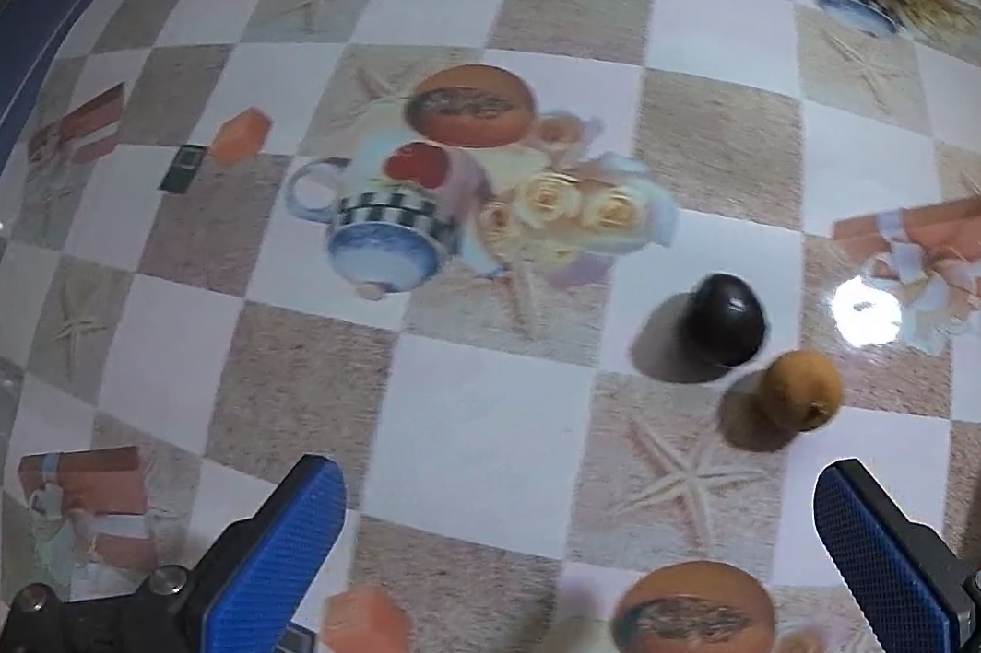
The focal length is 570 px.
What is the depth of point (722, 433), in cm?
17.3
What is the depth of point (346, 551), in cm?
15.9
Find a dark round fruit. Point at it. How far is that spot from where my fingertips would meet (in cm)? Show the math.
Where the fingertips would meet: pixel (573, 440), depth ≈ 13.1 cm
Dark round fruit: pixel (721, 329), depth ≈ 16.3 cm
Ahead = object depth - fingertip depth = 16.3 - 13.1 = 3.2 cm
Right of the fingertips ≈ 4.4 cm
Down from the fingertips ≈ -2.4 cm
Straight-line distance = √(ahead² + right² + down²) = √(3.2² + 4.4² + (-2.4)²) = 5.9 cm
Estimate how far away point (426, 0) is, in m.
0.231
